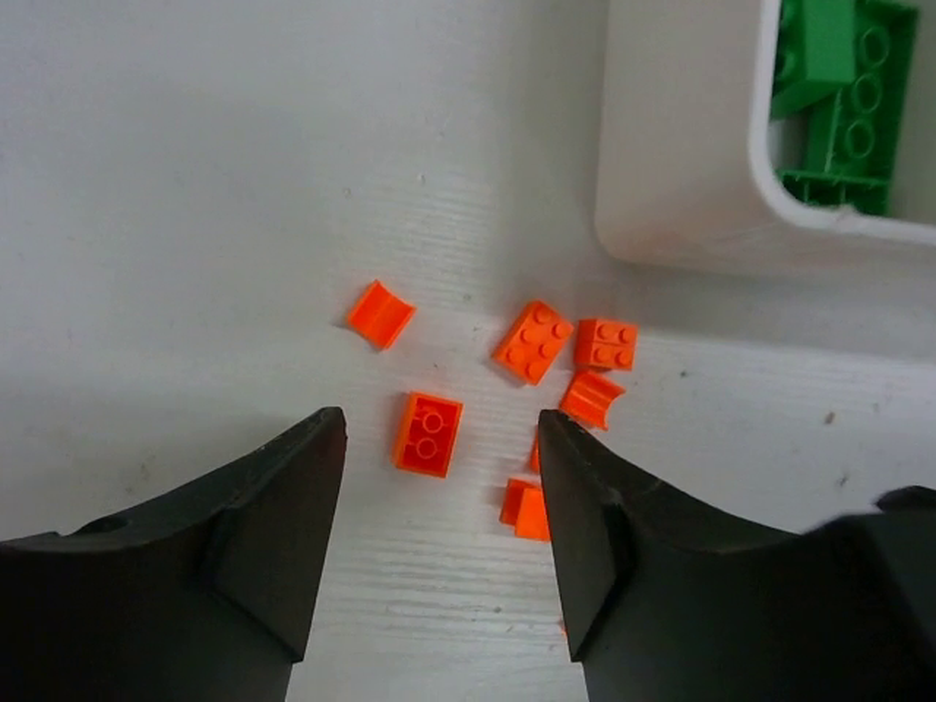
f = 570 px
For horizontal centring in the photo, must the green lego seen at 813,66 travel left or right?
left
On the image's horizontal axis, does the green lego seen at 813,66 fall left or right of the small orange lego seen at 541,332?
right
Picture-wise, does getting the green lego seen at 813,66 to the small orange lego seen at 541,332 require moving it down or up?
down
